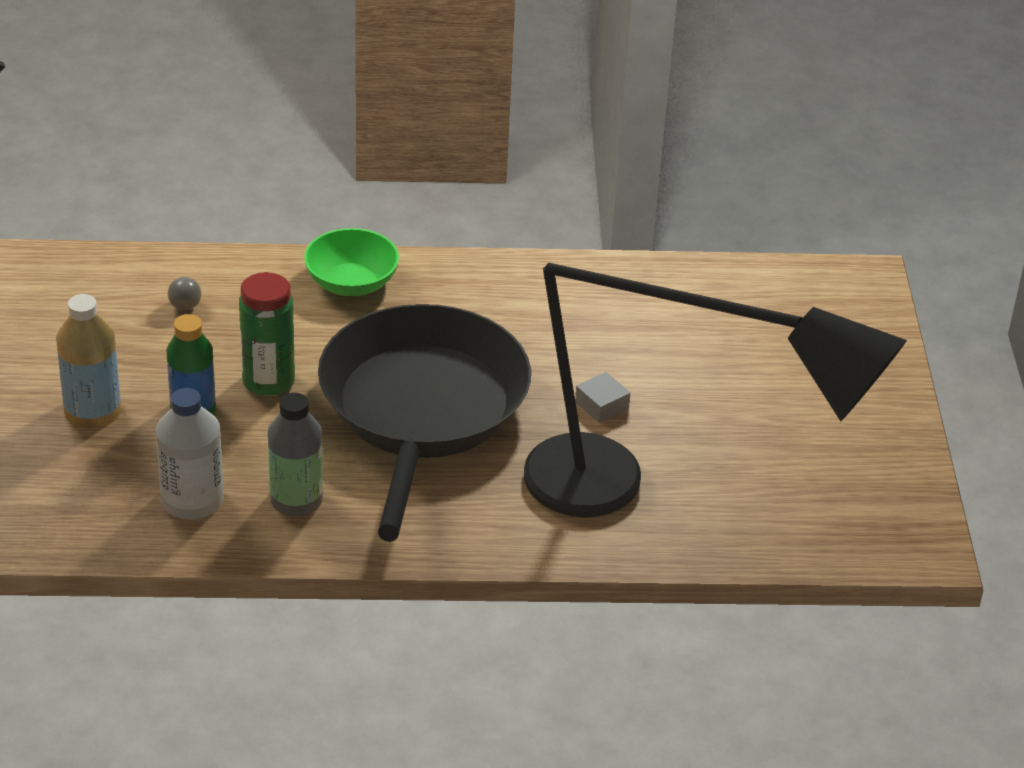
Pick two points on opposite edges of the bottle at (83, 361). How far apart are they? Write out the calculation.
Physical size ≈ 6.1 cm
Edges: (59, 364), (116, 358)
Size in the image = √((116 - 59)² + (364 - 358)²) = 57 px
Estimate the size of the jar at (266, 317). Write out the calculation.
Physical size ≈ 14.4 cm
Edges: (265, 272), (268, 395)
Size in the image = √((268 - 265)² + (395 - 272)²) = 123 px
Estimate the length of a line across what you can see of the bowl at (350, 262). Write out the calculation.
Physical size ≈ 11.0 cm
Edges: (305, 262), (397, 262)
Size in the image = 397 - 305 = 92 px
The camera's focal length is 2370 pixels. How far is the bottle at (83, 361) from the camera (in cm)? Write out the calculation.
Distance = focal length × physical size / size in the image = 2370 × 6.1 / 57 = 253.6 cm
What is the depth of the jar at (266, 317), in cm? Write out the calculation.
Distance = focal length × physical size / size in the image = 2370 × 14.4 / 123 = 277.5 cm
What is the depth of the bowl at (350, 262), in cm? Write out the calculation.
Distance = focal length × physical size / size in the image = 2370 × 11.0 / 92 = 283.4 cm
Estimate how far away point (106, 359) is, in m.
2.581
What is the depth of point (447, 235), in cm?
427.4
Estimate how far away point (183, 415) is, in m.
2.457
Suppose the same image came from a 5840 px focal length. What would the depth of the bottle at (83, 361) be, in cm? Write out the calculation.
Distance = focal length × physical size / size in the image = 5840 × 6.1 / 57 = 625.0 cm
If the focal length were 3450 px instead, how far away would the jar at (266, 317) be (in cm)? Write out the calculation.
Distance = focal length × physical size / size in the image = 3450 × 14.4 / 123 = 403.9 cm
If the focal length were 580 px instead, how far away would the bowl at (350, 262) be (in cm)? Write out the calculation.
Distance = focal length × physical size / size in the image = 580 × 11.0 / 92 = 69.3 cm
